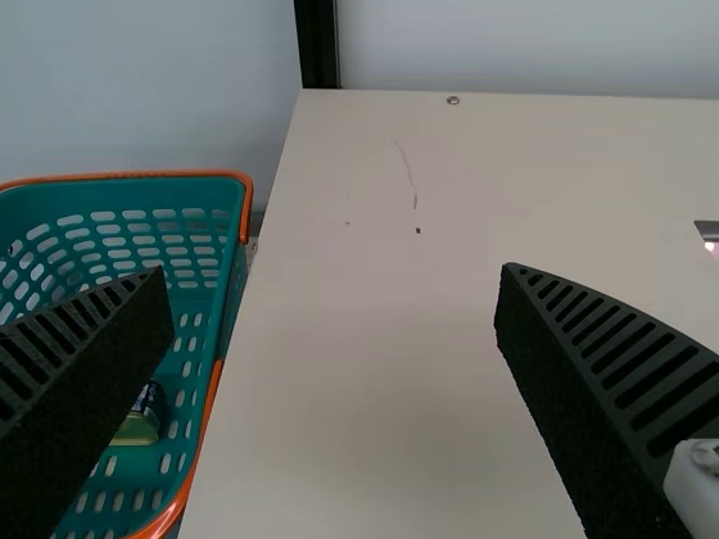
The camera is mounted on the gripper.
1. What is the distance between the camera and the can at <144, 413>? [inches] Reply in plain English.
Looks like 19.4 inches.
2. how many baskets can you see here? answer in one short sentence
there is one basket.
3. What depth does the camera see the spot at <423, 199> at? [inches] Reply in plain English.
Close to 17.1 inches.
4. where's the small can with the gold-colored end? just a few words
inside the teal basket
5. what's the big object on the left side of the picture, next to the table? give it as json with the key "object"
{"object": "teal plastic basket with an orange rim"}
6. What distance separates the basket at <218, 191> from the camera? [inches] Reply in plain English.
It's about 21.1 inches away.
